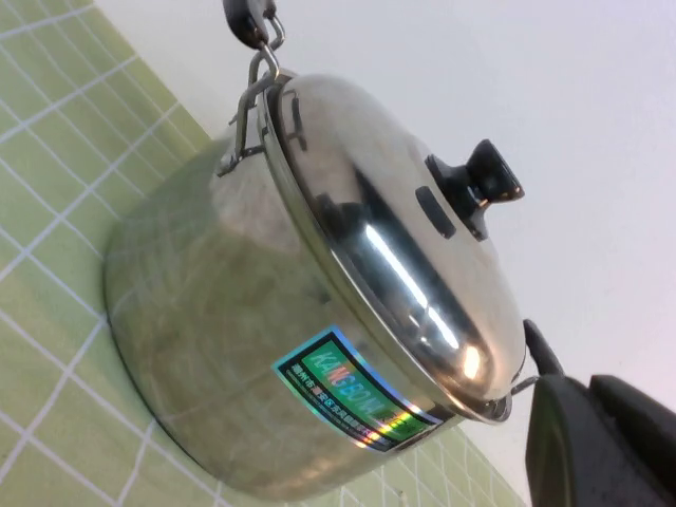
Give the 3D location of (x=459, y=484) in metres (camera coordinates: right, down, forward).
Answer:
(0.122, 0.216, 0.623)

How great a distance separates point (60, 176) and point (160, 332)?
0.436 ft

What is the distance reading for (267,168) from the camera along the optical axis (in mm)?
300

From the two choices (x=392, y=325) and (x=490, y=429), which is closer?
(x=392, y=325)

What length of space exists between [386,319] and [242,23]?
5.76 inches

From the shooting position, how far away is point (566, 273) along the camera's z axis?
0.612 m

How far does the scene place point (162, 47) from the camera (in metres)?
0.568

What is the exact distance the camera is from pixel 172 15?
0.554 metres

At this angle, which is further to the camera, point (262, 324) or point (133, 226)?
point (133, 226)

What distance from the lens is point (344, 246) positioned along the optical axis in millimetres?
283

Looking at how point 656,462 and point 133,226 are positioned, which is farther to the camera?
point 133,226

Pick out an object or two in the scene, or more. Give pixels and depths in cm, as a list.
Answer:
- label (355, 390): 30.0 cm

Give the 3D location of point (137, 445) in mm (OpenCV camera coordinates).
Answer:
(-95, 88, 310)

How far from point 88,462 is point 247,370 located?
0.258ft

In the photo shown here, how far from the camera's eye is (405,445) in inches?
13.36

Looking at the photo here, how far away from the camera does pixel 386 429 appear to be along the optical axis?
31.9 cm

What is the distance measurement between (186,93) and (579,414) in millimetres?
549

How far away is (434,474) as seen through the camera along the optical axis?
0.584 m
